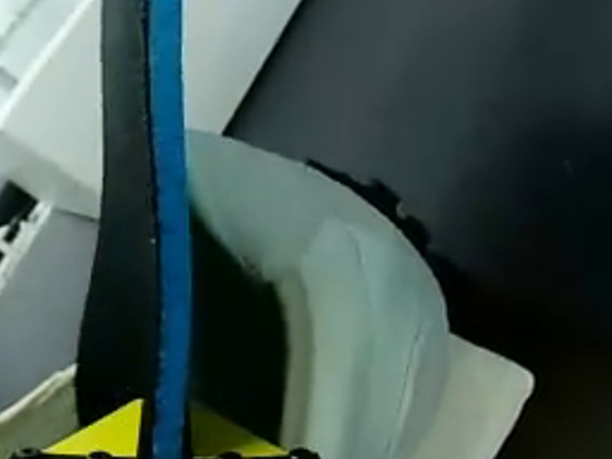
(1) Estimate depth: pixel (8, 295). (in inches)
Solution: 22.7 inches
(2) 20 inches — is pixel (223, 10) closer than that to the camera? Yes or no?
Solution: yes
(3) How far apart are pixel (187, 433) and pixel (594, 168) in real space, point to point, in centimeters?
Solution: 15.9 centimeters
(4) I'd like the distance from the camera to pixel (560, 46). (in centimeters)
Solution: 20.0 centimeters
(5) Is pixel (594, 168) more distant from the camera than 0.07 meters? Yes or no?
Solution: yes
